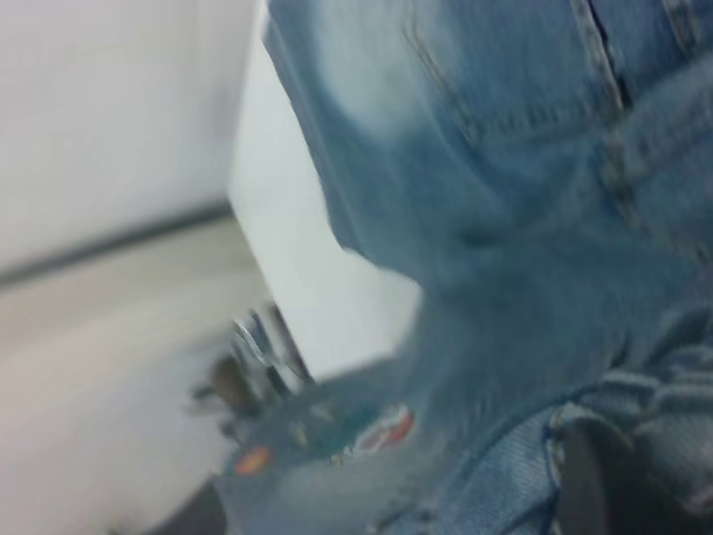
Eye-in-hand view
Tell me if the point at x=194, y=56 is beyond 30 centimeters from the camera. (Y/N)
Y
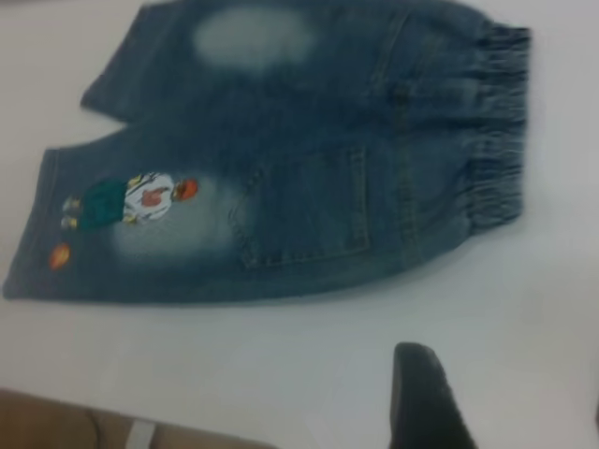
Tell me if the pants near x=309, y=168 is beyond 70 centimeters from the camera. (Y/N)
N
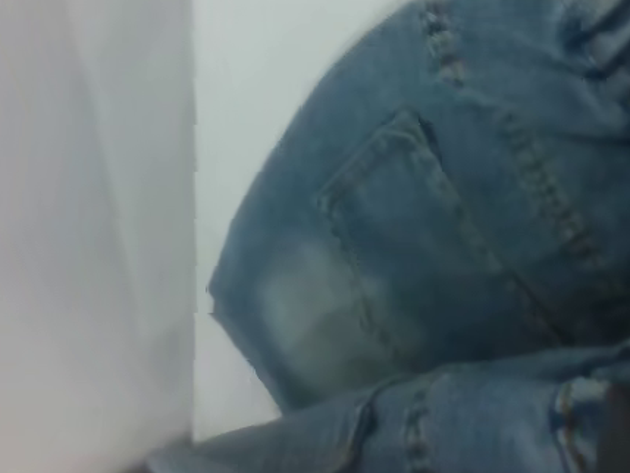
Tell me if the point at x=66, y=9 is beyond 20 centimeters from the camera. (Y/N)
Y
